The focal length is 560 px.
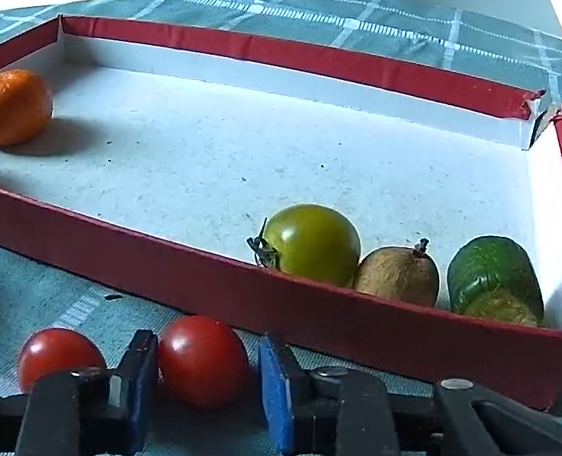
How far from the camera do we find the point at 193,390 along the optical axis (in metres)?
0.148

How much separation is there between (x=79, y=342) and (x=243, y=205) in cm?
11.3

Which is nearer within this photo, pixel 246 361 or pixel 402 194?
pixel 246 361

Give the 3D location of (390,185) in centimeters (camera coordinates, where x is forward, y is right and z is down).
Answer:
(26.5, 5.1, -2.0)

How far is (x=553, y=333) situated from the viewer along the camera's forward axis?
0.148 metres

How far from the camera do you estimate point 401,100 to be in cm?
31.4

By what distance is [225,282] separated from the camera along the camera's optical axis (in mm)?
169

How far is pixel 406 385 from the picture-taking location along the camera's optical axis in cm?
17.1

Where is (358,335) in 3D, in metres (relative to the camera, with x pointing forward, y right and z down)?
(0.166, 0.023, 0.032)

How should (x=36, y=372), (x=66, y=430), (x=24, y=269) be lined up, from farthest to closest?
(x=24, y=269), (x=36, y=372), (x=66, y=430)

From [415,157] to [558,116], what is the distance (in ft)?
0.282

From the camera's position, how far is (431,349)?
6.35 inches

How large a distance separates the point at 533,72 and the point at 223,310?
37.4 cm

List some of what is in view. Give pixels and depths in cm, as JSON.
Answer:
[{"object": "red cherry tomato", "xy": [203, 361], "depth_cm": 14.7}, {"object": "brown kiwi", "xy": [399, 275], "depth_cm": 17.8}, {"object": "red box", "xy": [137, 246], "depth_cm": 17.2}, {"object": "orange mandarin", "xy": [10, 107], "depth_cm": 25.1}, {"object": "cucumber chunk", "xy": [496, 281], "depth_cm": 17.6}]

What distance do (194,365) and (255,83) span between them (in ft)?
0.727

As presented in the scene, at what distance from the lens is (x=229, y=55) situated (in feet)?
1.085

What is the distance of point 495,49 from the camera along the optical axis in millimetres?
472

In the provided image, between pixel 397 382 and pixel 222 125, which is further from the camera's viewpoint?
pixel 222 125
